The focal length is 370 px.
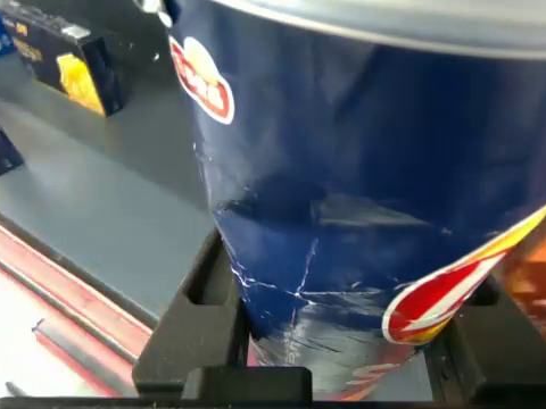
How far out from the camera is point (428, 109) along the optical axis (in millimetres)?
38

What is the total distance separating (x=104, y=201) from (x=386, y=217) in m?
0.430

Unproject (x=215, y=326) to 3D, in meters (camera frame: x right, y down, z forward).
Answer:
(-0.011, 0.025, 0.077)

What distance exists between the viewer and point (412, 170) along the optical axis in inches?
1.73

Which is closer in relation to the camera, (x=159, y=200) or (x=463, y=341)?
(x=463, y=341)

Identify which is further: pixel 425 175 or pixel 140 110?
pixel 140 110

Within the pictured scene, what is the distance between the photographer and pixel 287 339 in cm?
8.4

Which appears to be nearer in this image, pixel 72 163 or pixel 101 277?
pixel 101 277

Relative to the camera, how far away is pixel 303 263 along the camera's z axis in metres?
0.061

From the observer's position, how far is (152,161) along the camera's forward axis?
0.473m

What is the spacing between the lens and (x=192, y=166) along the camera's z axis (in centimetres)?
46.8

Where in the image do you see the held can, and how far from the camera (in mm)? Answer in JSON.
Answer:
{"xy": [397, 170], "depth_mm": 44}

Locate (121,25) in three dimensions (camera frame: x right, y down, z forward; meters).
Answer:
(-0.218, -0.260, 0.559)

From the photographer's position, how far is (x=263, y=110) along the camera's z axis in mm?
45

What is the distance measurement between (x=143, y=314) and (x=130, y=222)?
0.110 meters

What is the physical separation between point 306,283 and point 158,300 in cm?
31.4

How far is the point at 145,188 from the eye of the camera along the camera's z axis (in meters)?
0.443

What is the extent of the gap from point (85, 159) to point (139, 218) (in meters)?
0.127
